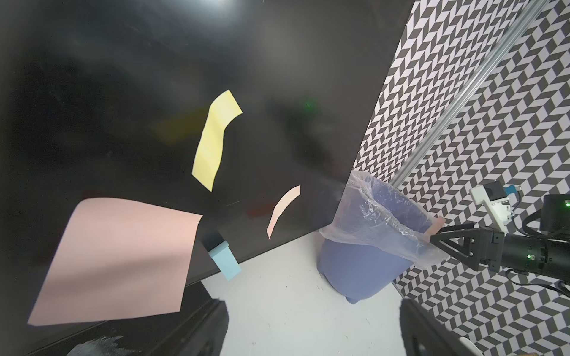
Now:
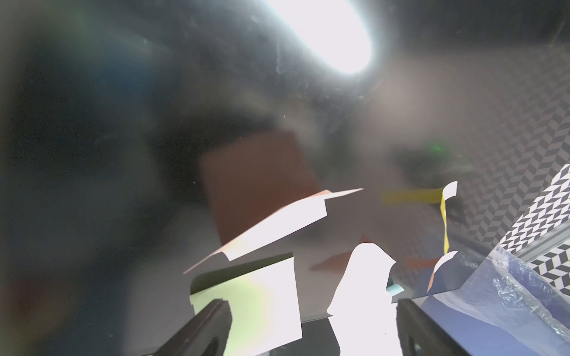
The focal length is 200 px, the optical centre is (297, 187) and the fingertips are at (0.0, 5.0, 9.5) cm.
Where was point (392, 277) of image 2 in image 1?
[220, 234]
